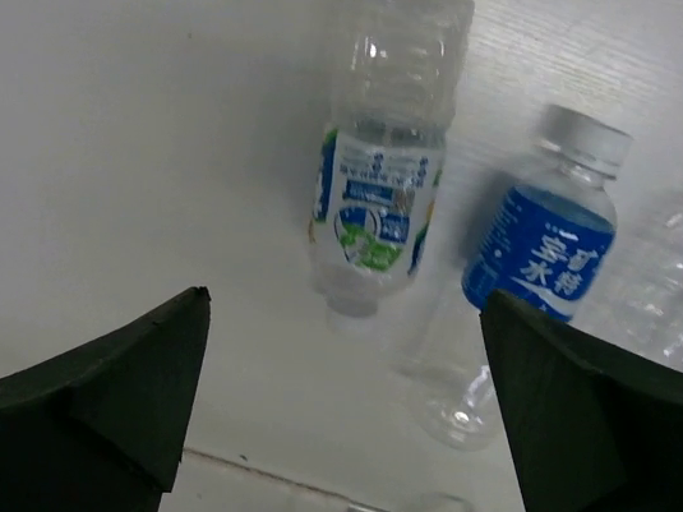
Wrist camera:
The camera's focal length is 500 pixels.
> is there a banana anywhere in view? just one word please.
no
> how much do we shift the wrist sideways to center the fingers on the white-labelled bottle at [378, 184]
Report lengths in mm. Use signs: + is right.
16
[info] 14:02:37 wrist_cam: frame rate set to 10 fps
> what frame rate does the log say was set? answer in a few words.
10 fps
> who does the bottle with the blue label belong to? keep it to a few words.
can't tell from a photo
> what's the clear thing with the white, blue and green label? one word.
bottle
